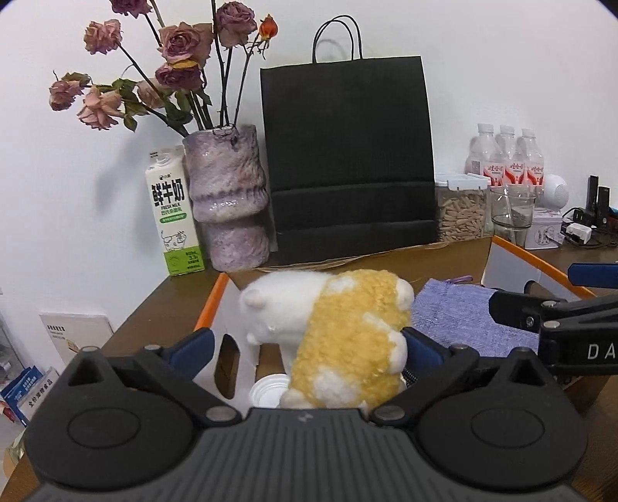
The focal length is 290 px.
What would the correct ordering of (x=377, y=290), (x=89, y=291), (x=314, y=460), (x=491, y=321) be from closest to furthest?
(x=314, y=460) → (x=377, y=290) → (x=491, y=321) → (x=89, y=291)

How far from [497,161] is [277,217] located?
428mm

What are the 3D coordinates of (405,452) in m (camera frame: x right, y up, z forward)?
(0.020, -0.038, 0.045)

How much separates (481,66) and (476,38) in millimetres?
71

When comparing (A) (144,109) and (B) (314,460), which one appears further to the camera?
(A) (144,109)

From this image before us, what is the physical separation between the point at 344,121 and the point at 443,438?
16.70 inches

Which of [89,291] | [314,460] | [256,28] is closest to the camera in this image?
[314,460]

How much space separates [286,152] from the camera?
0.41 meters

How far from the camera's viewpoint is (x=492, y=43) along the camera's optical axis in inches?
15.35

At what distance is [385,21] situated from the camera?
40.4 cm

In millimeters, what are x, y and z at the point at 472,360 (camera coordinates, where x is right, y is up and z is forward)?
(55, -34, 80)

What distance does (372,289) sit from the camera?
0.512 feet

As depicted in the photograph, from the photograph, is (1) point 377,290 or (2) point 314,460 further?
(1) point 377,290

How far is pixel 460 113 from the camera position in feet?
1.53

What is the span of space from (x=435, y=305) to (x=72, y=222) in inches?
33.38

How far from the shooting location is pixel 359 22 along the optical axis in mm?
410

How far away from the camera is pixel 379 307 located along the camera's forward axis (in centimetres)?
14.6

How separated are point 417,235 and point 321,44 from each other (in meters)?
0.40

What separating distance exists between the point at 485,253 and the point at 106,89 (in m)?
0.58

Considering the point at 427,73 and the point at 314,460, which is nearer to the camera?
the point at 314,460

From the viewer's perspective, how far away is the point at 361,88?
373 mm

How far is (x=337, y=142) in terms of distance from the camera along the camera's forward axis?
406 mm

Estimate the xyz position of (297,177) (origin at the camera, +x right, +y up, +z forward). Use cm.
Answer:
(-1.4, 12.4, 42.7)
